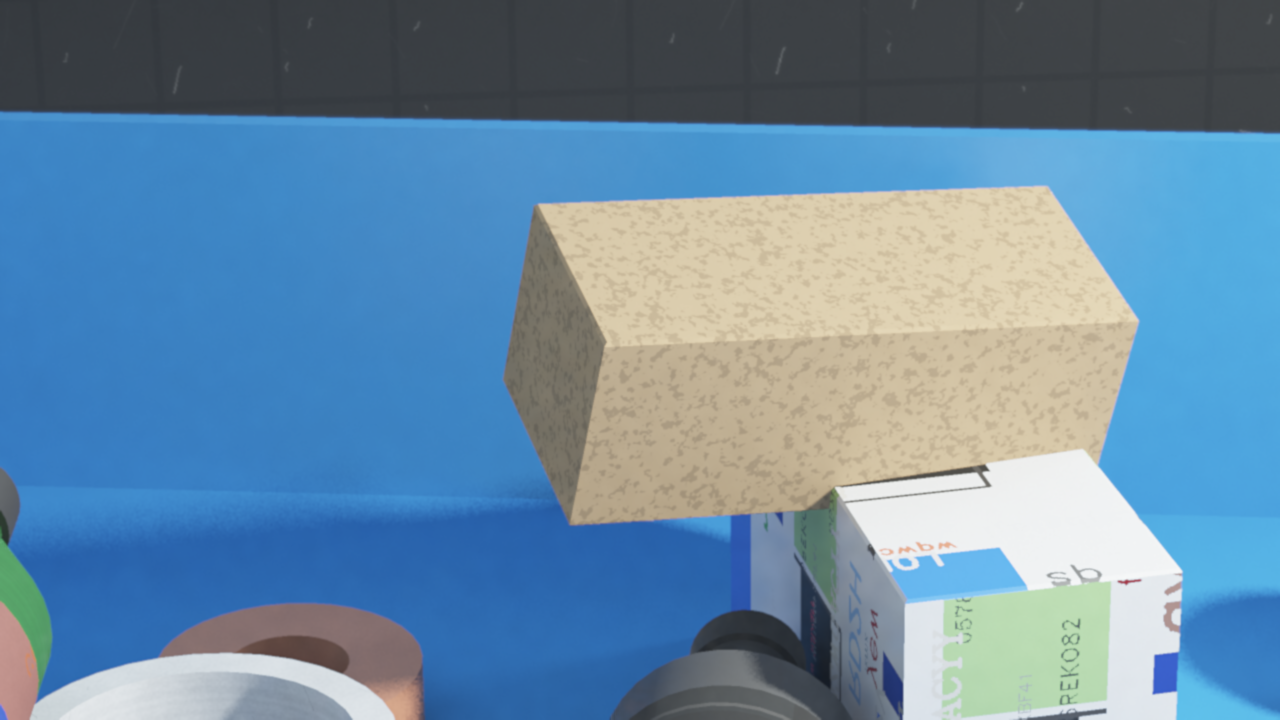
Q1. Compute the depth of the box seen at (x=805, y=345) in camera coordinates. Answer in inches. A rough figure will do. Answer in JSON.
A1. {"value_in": 37}

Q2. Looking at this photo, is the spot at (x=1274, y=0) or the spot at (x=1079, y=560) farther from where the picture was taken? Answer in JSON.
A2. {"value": "spot at (x=1274, y=0)"}

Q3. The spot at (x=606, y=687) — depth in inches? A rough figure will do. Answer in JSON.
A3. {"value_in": 42}

